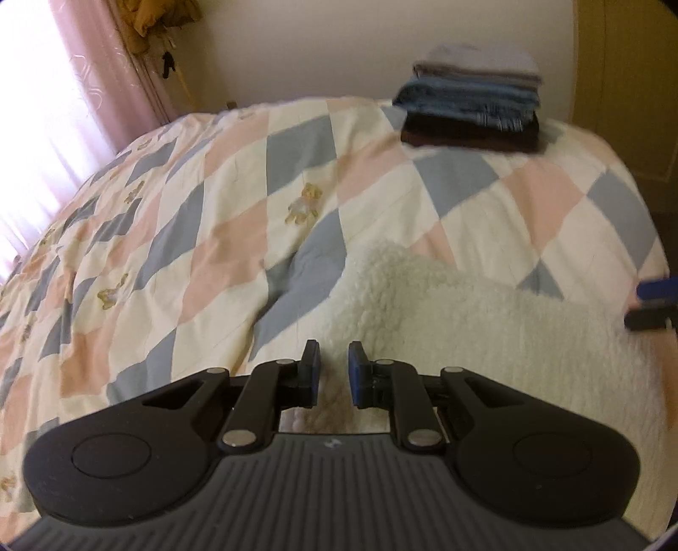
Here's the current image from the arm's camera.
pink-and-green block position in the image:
not in view
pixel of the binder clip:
not in frame
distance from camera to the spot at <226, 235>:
17 inches
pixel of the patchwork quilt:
<237, 221>
